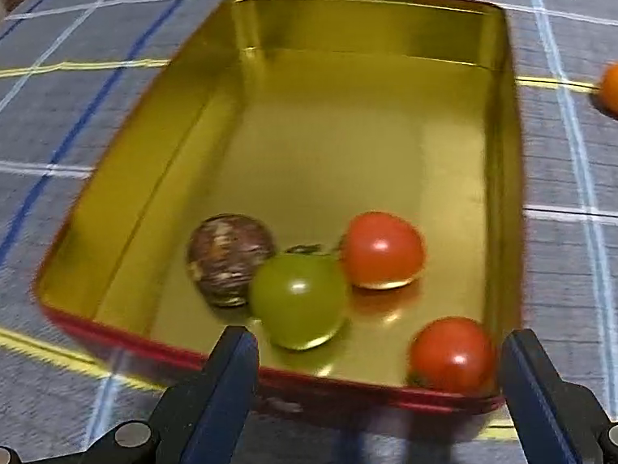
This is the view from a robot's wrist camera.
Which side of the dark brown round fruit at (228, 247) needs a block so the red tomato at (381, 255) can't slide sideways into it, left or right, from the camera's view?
right
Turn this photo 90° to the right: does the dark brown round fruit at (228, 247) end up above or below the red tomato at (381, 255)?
above
